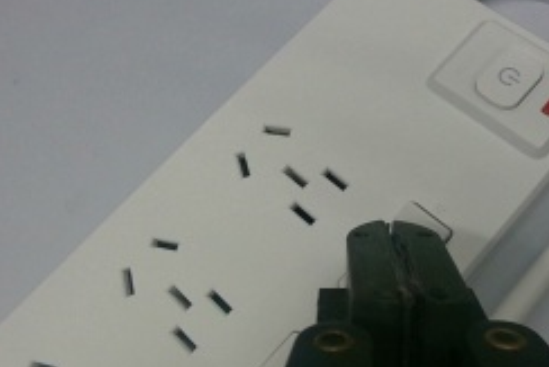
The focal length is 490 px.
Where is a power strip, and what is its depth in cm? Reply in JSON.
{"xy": [415, 115], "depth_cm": 13.4}
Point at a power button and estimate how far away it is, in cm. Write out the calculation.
Location: (509, 75)
Opposite edges: (494, 62), (526, 94)
Span in the image = sqrt((526 - 494)^2 + (94 - 62)^2) = 45 px
Actual span ≈ 1.3 cm
Depth = focal length * actual span / span in the image = 490 * 1.3 / 45 = 14.2 cm
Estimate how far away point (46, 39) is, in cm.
19.7
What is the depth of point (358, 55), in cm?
14.3
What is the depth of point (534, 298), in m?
0.125
